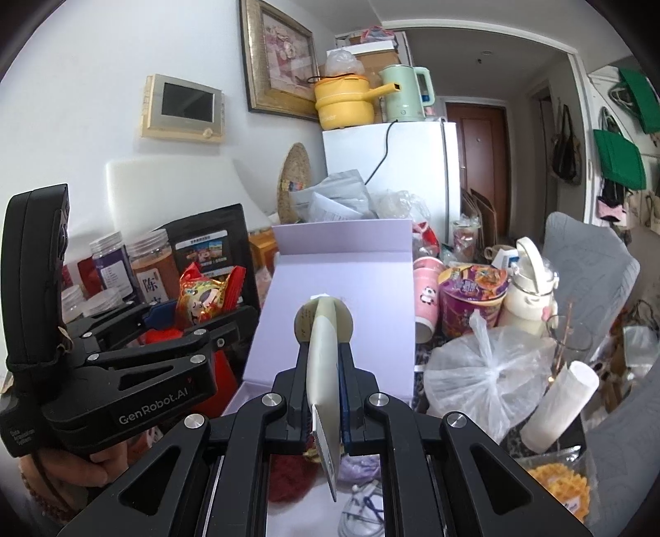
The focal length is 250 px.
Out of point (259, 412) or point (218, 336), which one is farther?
point (218, 336)

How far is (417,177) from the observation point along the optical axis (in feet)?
2.65

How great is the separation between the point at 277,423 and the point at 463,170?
12.727ft

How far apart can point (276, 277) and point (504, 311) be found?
39.3 centimetres

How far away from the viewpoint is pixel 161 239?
9.95 inches

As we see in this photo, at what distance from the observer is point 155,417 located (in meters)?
0.07

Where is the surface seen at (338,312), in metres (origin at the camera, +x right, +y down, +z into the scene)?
(0.007, 0.015, 0.124)

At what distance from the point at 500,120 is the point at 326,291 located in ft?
12.53

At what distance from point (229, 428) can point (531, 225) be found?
11.394 ft

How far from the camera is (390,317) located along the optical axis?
32.3 cm

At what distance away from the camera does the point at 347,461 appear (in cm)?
21.9

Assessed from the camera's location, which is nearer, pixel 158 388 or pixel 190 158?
pixel 158 388

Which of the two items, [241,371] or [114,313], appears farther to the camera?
[241,371]

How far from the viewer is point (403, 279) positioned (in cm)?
35.1

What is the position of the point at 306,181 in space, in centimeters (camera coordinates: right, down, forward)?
(-5.2, -29.5, 70.7)

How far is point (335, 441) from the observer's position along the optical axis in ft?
0.26

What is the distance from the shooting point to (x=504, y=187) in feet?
9.02

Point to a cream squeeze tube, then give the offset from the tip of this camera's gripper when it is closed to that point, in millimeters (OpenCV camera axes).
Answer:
(324,351), offset (-1, -9, -32)
